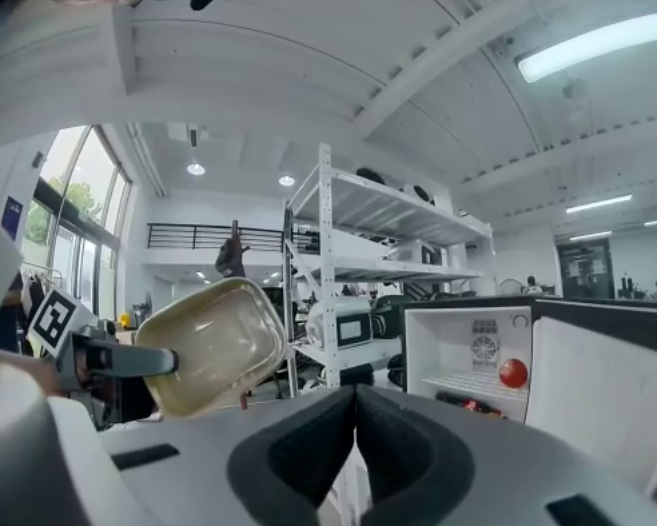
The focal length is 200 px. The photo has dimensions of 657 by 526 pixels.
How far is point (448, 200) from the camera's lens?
2.23 m

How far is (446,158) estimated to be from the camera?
82.97 inches

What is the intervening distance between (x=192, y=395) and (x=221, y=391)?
33mm

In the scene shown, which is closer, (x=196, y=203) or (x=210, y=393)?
(x=210, y=393)

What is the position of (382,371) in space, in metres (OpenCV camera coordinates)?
(0.408, 0.846, 1.380)

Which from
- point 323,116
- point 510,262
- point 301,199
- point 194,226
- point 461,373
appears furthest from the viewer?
point 194,226

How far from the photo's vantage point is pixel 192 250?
5.60 metres

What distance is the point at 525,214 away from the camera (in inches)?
118.52

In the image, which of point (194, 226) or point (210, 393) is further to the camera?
point (194, 226)

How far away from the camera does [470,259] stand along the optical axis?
422.7cm

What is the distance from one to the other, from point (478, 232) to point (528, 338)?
1.57m

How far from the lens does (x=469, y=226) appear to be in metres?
1.51

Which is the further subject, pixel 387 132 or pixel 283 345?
pixel 387 132

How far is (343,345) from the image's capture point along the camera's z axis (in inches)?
36.21

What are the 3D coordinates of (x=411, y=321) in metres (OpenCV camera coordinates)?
(0.269, 0.186, 0.595)

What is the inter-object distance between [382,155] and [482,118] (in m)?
1.08

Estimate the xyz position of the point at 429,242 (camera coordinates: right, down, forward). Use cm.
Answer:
(112.5, -25.5, 209.4)

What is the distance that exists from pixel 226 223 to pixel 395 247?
19.461ft

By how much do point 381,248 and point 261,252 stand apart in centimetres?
356.6

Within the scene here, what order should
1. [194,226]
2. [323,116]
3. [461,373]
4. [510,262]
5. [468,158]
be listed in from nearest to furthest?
1. [461,373]
2. [323,116]
3. [468,158]
4. [510,262]
5. [194,226]

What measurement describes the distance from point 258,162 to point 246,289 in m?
5.08

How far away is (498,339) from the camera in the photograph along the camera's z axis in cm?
48.0

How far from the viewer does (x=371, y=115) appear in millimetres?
1518
